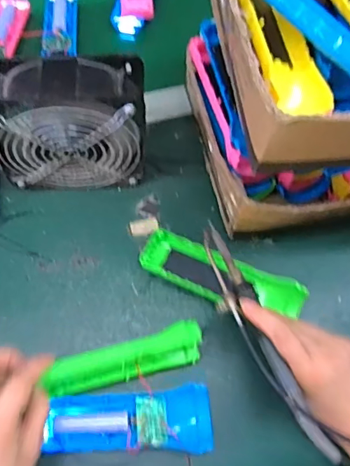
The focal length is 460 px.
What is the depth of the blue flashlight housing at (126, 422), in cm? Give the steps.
Edge pixels: (46, 420), (212, 420)
True size: about 14.4 cm
Apparent size = 212 - 46 = 166 px
Distance from the camera = focal length * true size / apparent size = 460 * 14.4 / 166 = 39.9 cm
